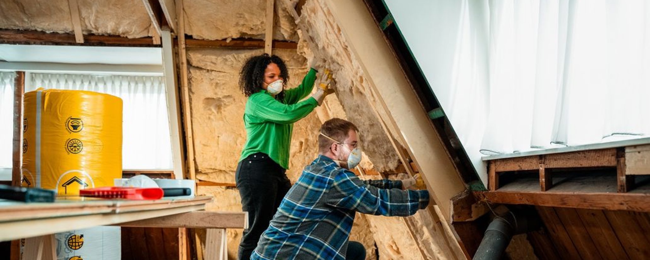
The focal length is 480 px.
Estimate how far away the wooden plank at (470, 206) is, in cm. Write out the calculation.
Edges: (450, 206), (489, 206)
Physical size ~ 16.0 cm
Size in the image = 489 - 450 = 39 px
Distance from the camera = focal length * physical size / size in the image = 480 * 16.0 / 39 = 196.9 cm
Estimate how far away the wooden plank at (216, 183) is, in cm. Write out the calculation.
Edges: (196, 182), (235, 184)
Physical size ~ 34.0 cm
Size in the image = sqrt((235 - 196)**2 + (184 - 182)**2) = 39 px
Distance from the camera = focal length * physical size / size in the image = 480 * 34.0 / 39 = 418.5 cm
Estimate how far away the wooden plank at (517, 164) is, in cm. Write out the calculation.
Edges: (489, 166), (540, 162)
Physical size ~ 17.1 cm
Size in the image = sqrt((540 - 489)**2 + (166 - 162)**2) = 51 px
Distance from the camera = focal length * physical size / size in the image = 480 * 17.1 / 51 = 160.9 cm
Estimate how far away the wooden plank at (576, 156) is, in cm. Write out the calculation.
Edges: (543, 159), (617, 157)
Physical size ~ 19.7 cm
Size in the image = sqrt((617 - 543)**2 + (159 - 157)**2) = 74 px
Distance from the camera = focal length * physical size / size in the image = 480 * 19.7 / 74 = 127.8 cm
